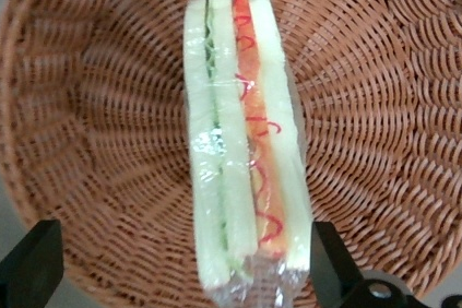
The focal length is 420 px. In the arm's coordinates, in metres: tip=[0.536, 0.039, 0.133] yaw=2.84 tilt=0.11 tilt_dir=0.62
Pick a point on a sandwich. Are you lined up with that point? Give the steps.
Sandwich: pixel (246, 164)
Where the gripper would land: (196, 200)
Error right in the picture ≈ 0.021 m
Error up in the picture ≈ 0.015 m
Picture right, in the arm's axes = (cos(yaw), sin(yaw)) = (cos(2.84), sin(2.84)) = (-0.955, 0.297)
Picture up, in the arm's axes = (-sin(yaw), cos(yaw)) = (-0.297, -0.955)
Move = error right · picture right + error up · picture up = 0.021 · (-0.955, 0.297) + 0.015 · (-0.297, -0.955) = (-0.025, -0.008) m
New position = tip + move = (0.536, 0.039) + (-0.025, -0.008) = (0.511, 0.031) m
Length of the move = √((-0.025)² + (-0.008)²) = 0.026 m
Lined up (within 0.02 m)? 0.026 ≥ 0.02, so no
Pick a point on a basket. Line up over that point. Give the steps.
Basket: pixel (87, 97)
Where the gripper would land: (196, 200)
Error right in the picture ≈ -0.084 m
Error up in the picture ≈ 0.018 m
Picture right, in the arm's axes = (cos(yaw), sin(yaw)) = (cos(2.84), sin(2.84)) = (-0.955, 0.297)
Picture up, in the arm's axes = (-sin(yaw), cos(yaw)) = (-0.297, -0.955)
Move = error right · picture right + error up · picture up = -0.084 · (-0.955, 0.297) + 0.018 · (-0.297, -0.955) = (0.075, -0.042) m
New position = tip + move = (0.536, 0.039) + (0.075, -0.042) = (0.611, -0.003) m
Length of the move = √(0.075² + (-0.042)²) = 0.086 m
Lined up to begin with (within 0.02 m)? 0.086 ≥ 0.02, so no
